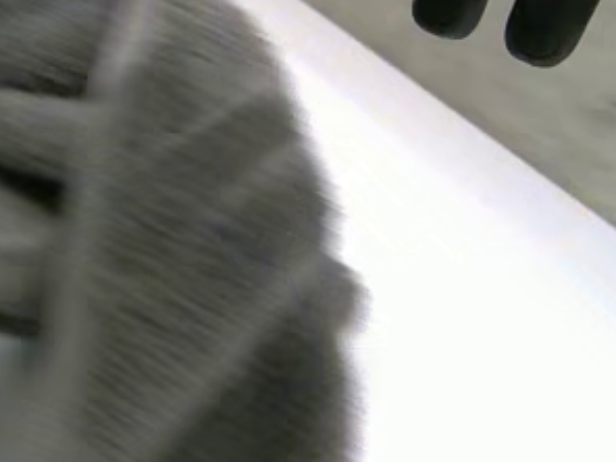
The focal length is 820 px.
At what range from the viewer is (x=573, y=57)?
666mm

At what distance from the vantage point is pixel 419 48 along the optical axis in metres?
0.713

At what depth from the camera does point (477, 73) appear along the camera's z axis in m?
0.699

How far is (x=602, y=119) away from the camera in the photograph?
66.9cm
